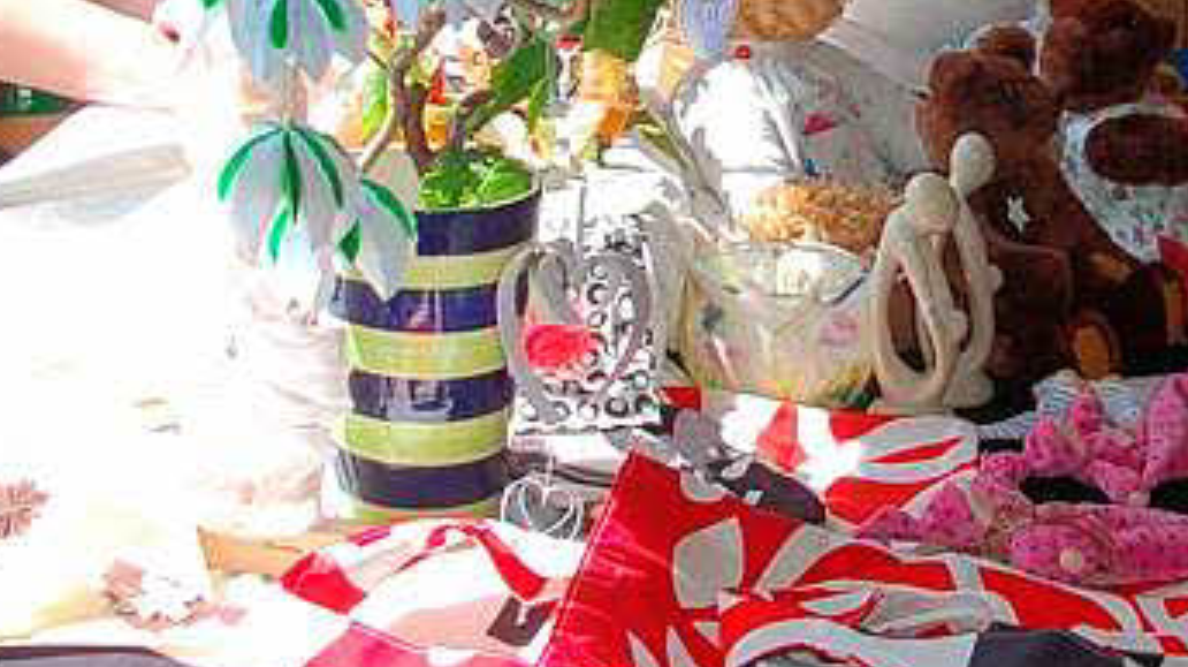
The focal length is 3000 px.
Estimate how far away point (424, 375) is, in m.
1.580
